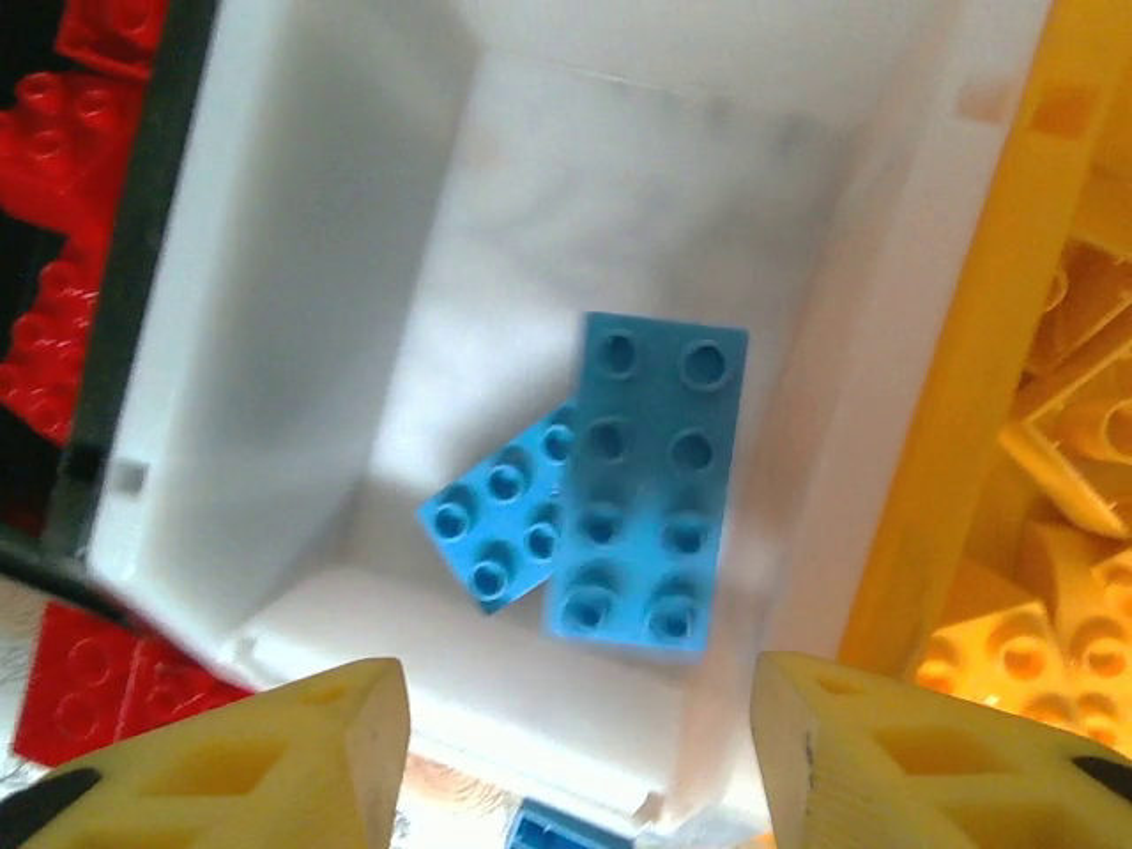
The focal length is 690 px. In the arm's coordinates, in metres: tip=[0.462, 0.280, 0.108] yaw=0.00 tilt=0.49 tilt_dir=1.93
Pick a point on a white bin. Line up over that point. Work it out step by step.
White bin: pixel (421, 181)
Going straight down, the gripper lands at: (618, 606)
Offset right in the image ~ -0.050 m
Offset up in the image ~ 0.098 m
Image right, in the arm's axes = (cos(yaw), sin(yaw)) = (cos(0.00), sin(0.00)) = (1.000, 0.000)
Image up, in the arm's axes = (-sin(yaw), cos(yaw)) = (0.000, 1.000)
Move = offset right * image right + offset up * image up = -0.050 * (1.000, 0.000) + 0.098 * (0.000, 1.000) = (-0.050, 0.098) m
Goal = tip + move = (0.462, 0.280) + (-0.050, 0.098) = (0.412, 0.378) m
Distance to move = sqrt((-0.050)**2 + 0.098**2) = 0.110 m
Lined up before moving (within 0.02 m)? 0.110 >= 0.02, so no
